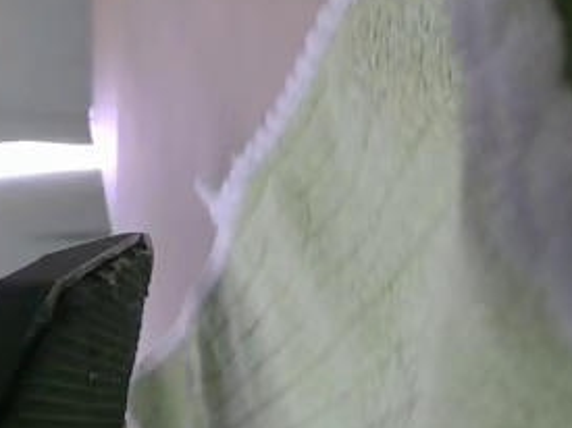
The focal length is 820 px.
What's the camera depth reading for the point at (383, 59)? roughly 136 millimeters
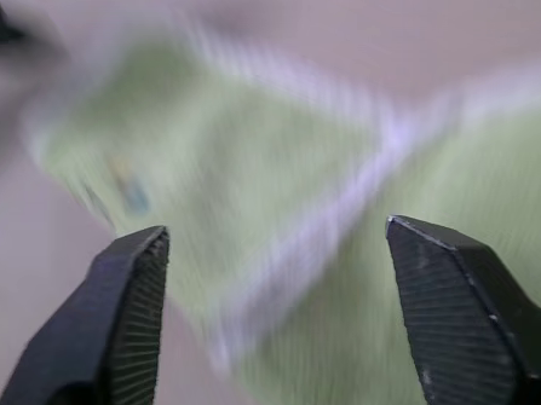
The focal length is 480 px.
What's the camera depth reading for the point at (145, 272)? roughly 77 millimeters
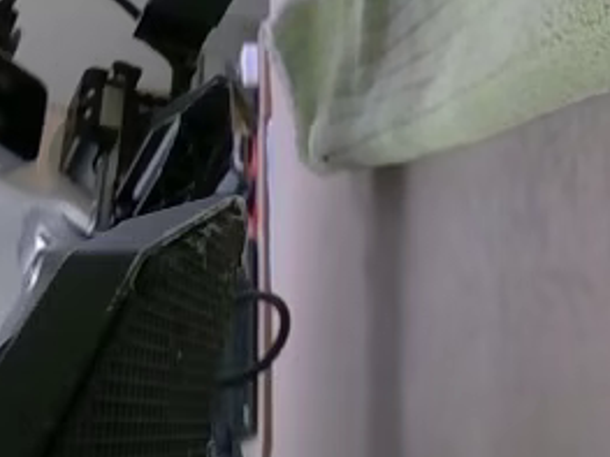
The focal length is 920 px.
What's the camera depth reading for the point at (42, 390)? roughly 66 millimeters
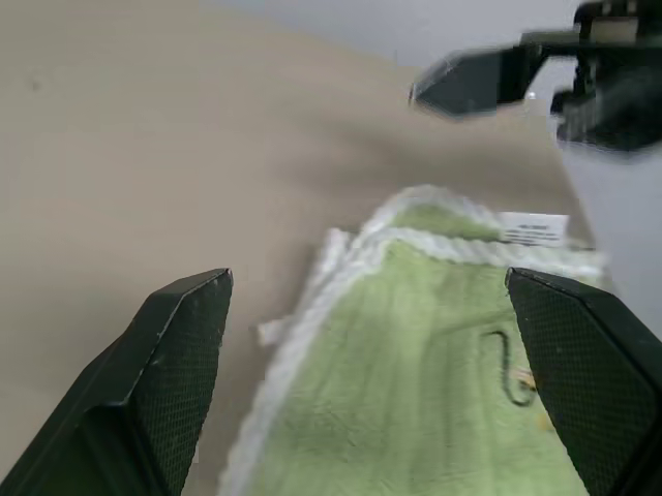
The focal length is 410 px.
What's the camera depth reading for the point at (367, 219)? roughly 272 millimeters
